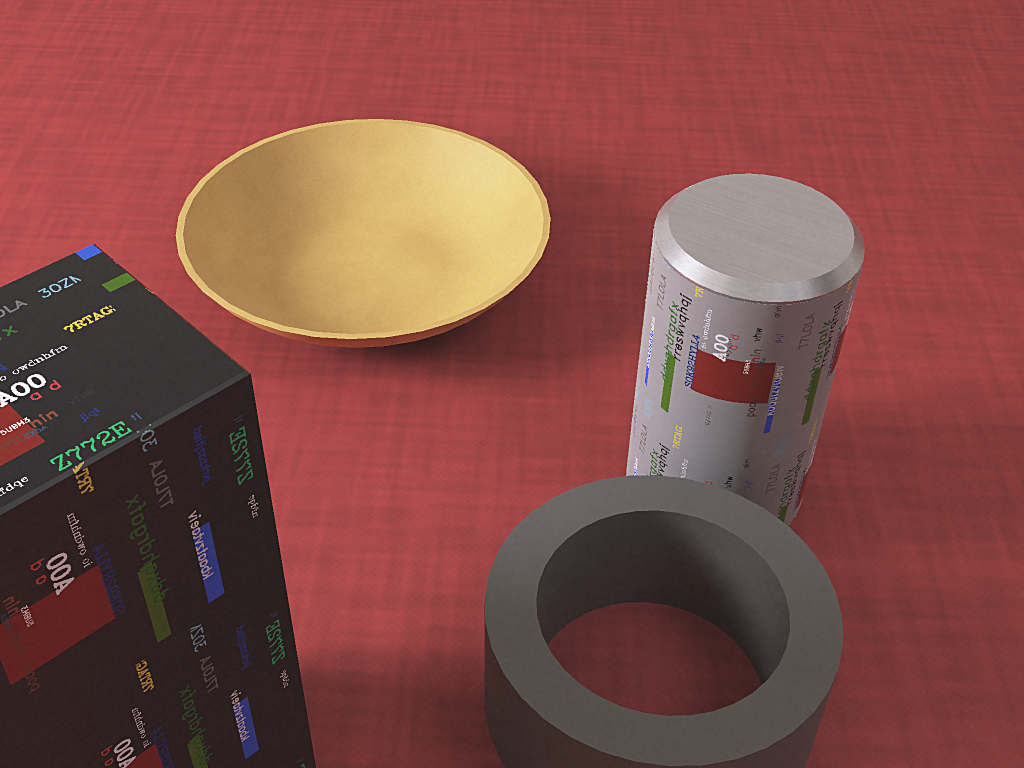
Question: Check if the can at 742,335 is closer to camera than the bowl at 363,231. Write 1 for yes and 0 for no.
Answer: 1

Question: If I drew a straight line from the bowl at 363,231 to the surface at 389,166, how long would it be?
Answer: Approx. 0.039 m

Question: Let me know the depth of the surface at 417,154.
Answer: Approx. 0.609 m

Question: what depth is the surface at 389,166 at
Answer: Approx. 0.610 m

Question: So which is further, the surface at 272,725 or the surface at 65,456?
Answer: The surface at 272,725

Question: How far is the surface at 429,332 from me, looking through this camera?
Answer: Approx. 0.504 m

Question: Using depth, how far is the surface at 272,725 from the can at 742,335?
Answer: Approx. 0.178 m

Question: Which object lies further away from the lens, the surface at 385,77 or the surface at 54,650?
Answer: The surface at 385,77

